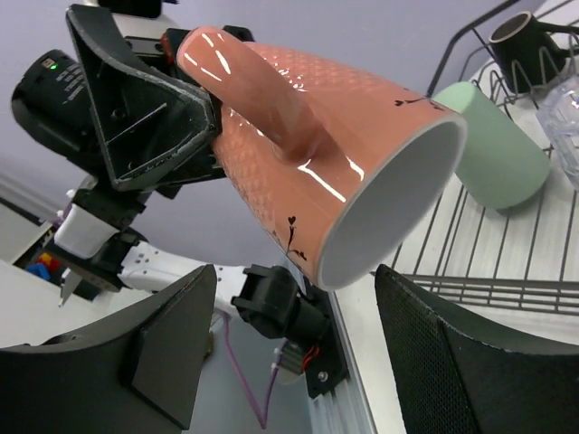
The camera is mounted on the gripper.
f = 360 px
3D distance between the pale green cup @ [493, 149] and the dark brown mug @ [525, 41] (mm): 179
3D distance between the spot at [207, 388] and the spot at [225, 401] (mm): 109
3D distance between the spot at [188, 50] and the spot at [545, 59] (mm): 491
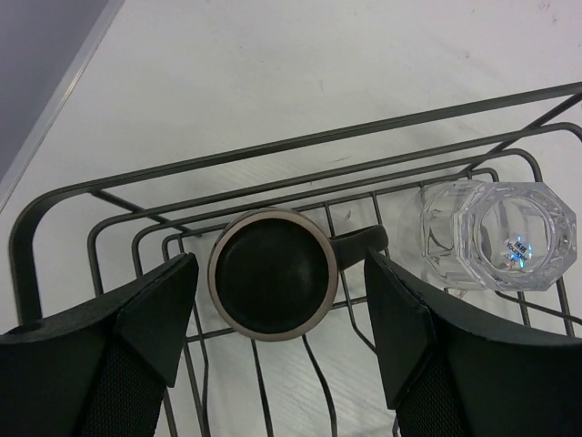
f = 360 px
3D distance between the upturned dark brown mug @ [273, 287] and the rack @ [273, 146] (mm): 52
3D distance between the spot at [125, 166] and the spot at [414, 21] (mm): 217
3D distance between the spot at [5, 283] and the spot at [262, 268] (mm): 200
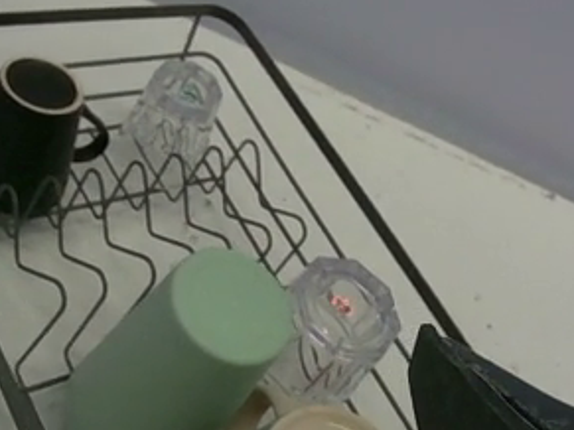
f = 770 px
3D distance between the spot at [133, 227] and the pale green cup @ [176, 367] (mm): 220
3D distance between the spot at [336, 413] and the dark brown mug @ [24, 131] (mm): 235
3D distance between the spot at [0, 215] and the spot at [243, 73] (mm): 283
